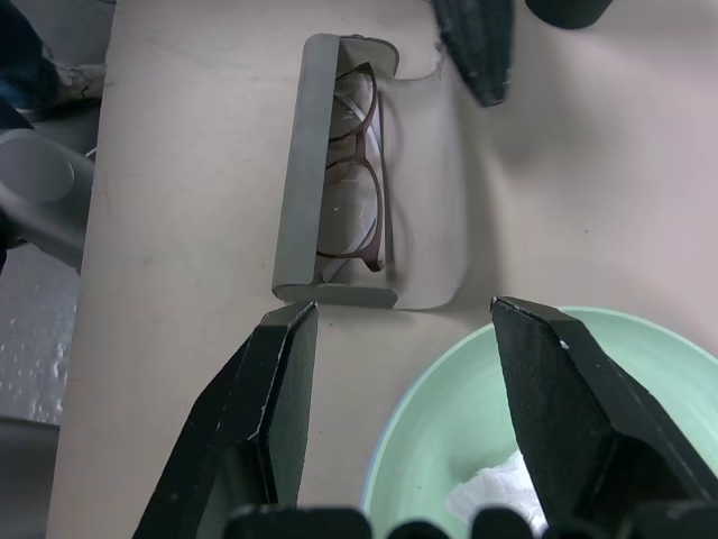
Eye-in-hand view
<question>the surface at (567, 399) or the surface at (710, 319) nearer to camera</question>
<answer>the surface at (567, 399)</answer>
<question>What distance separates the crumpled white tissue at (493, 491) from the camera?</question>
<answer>around 17.9 centimetres</answer>
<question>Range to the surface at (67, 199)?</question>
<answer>around 35.0 centimetres</answer>
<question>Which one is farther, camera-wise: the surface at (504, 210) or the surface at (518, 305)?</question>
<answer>the surface at (504, 210)</answer>
